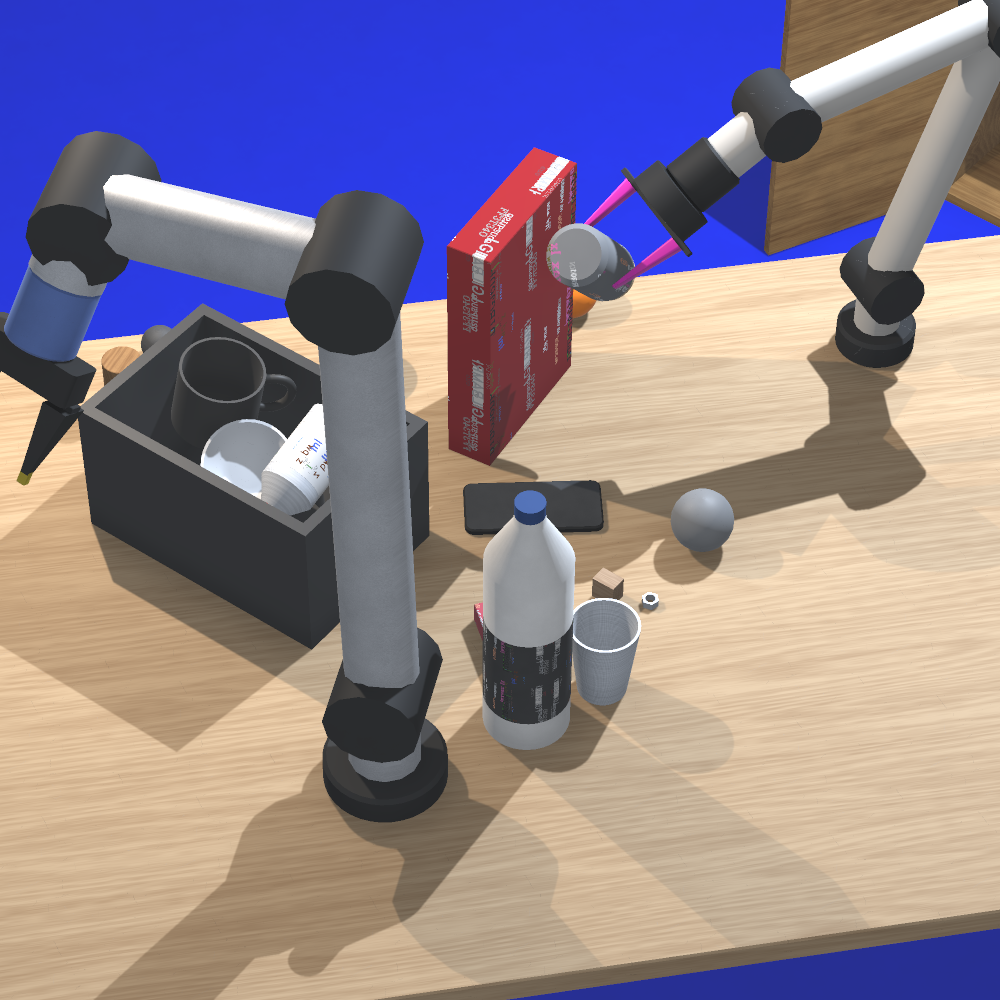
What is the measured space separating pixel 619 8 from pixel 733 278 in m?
1.811

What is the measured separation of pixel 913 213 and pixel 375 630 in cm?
86.1

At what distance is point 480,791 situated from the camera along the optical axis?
3065 millimetres

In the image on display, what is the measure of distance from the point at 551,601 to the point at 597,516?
0.375 m

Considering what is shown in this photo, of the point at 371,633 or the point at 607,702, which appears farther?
the point at 607,702

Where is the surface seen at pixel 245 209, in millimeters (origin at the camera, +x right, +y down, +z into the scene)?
(-217, -247, 2649)

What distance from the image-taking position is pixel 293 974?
2913 mm

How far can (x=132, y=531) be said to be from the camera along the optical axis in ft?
10.732

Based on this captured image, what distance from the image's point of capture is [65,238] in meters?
2.738

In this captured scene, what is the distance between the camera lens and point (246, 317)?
4762 millimetres

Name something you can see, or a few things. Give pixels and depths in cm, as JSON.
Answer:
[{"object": "jar", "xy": [589, 262], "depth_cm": 315.7}, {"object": "bottle", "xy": [527, 628], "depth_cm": 297.1}]

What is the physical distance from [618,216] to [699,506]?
174.4cm

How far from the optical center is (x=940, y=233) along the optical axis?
4.906m

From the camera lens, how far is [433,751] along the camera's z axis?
120.28 inches

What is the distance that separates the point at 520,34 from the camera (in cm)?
525.2

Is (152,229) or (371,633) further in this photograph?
(371,633)

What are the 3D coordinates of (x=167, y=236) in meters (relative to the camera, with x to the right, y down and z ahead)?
(-0.286, -0.227, 2.677)

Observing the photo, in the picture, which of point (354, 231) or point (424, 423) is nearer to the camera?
point (354, 231)
